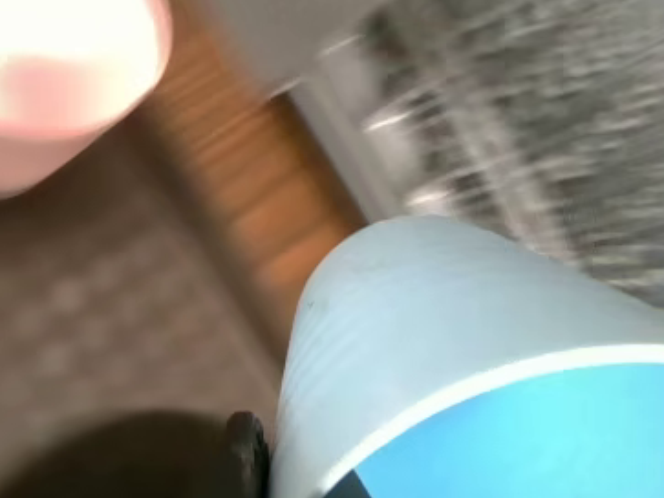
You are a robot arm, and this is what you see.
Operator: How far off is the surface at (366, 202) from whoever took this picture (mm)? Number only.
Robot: 296
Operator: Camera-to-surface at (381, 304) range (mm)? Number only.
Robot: 89
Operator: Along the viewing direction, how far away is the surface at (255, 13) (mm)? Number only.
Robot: 279
